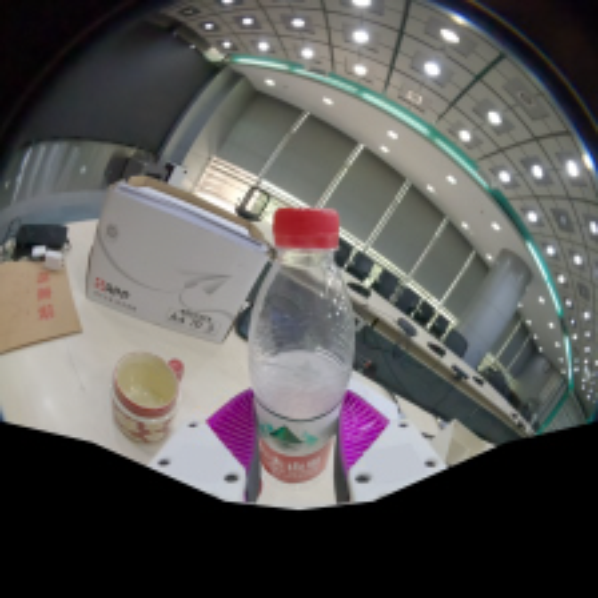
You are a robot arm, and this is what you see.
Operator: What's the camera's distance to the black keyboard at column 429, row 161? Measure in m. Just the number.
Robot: Not in view
